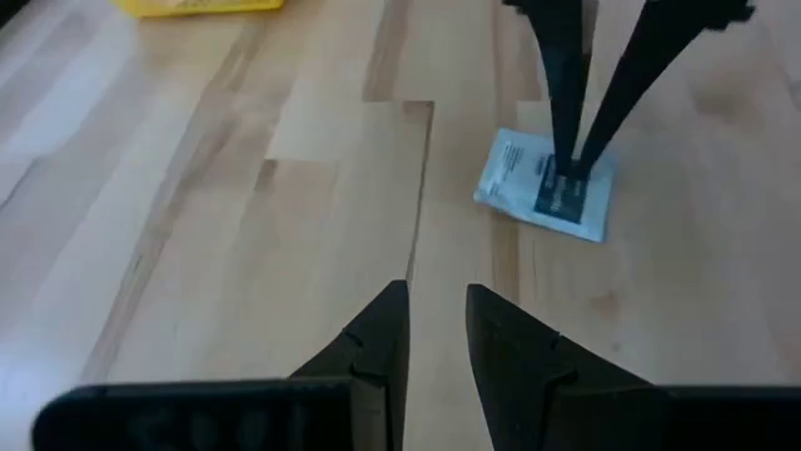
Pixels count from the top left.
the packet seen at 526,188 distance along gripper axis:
84 mm.
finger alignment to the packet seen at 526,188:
45 mm to the right / 10 mm up.
